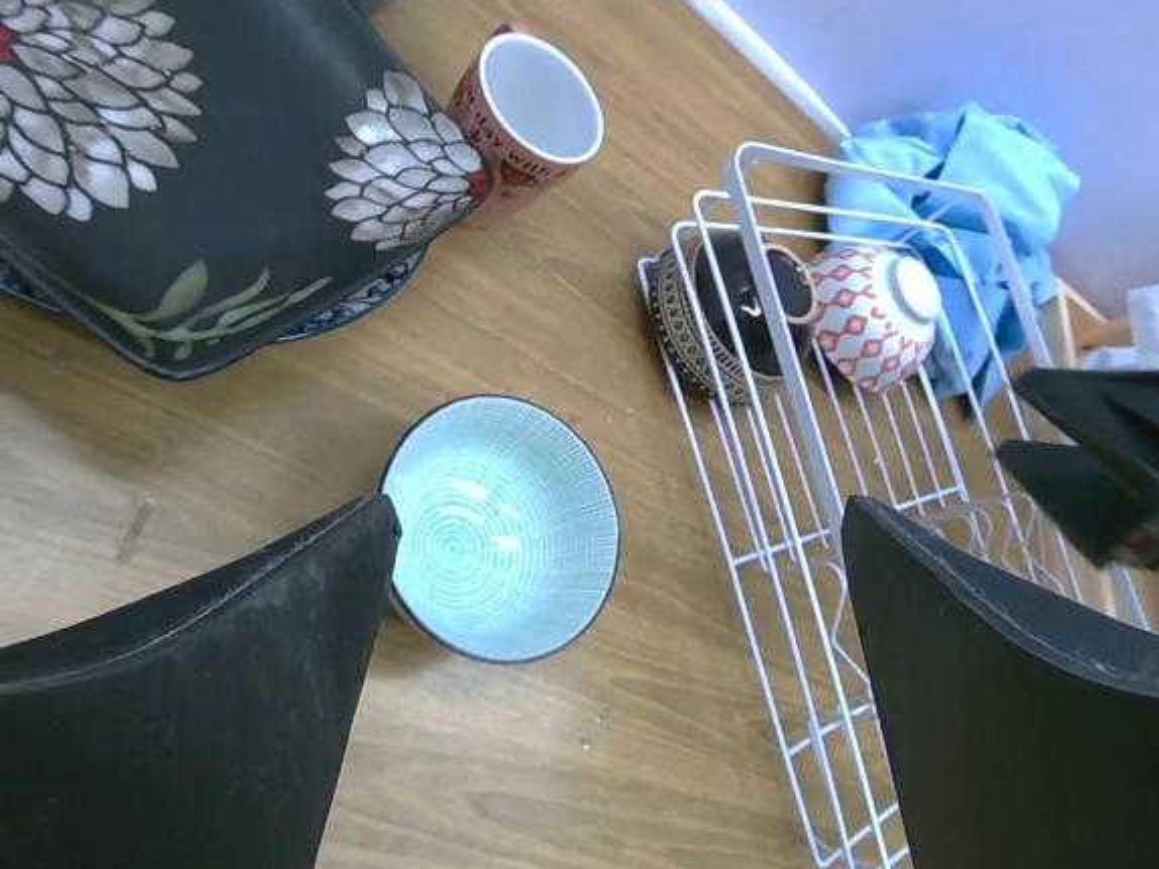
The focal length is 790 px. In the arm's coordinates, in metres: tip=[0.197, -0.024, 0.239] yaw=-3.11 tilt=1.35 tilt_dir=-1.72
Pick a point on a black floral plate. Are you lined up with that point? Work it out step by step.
Black floral plate: pixel (227, 158)
Going straight down, the gripper lands at: (283, 642)
Gap right in the image ≈ -0.065 m
Gap up in the image ≈ 0.171 m
Image right, in the arm's axes = (cos(yaw), sin(yaw)) = (cos(-3.11), sin(-3.11)) = (-1.000, -0.032)
Image up, in the arm's axes = (-sin(yaw), cos(yaw)) = (0.032, -1.000)
Move = gap right × image right + gap up × image up = -0.065 × (-1.000, -0.032) + 0.171 × (0.032, -1.000) = (0.070, -0.169) m
New position = tip + move = (0.197, -0.024) + (0.070, -0.169) = (0.267, -0.193) m
Length of the move = √(0.070² + (-0.169)²) = 0.183 m
Lined up (within 0.02 m)? 0.183 ≥ 0.02, so no
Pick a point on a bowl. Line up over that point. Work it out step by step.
Bowl: pixel (505, 502)
Going straight down, the gripper lands at: (283, 642)
Gap right in the image ≈ 0.085 m
Gap up in the image ≈ 0.069 m
Image right, in the arm's axes = (cos(yaw), sin(yaw)) = (cos(-3.11), sin(-3.11)) = (-1.000, -0.032)
Image up, in the arm's axes = (-sin(yaw), cos(yaw)) = (0.032, -1.000)
Move = gap right × image right + gap up × image up = 0.085 × (-1.000, -0.032) + 0.069 × (0.032, -1.000) = (-0.083, -0.072) m
New position = tip + move = (0.197, -0.024) + (-0.083, -0.072) = (0.114, -0.096) m
Length of the move = √((-0.083)² + (-0.072)²) = 0.110 m
Lined up before the move (within 0.02 m)? 0.110 ≥ 0.02, so no
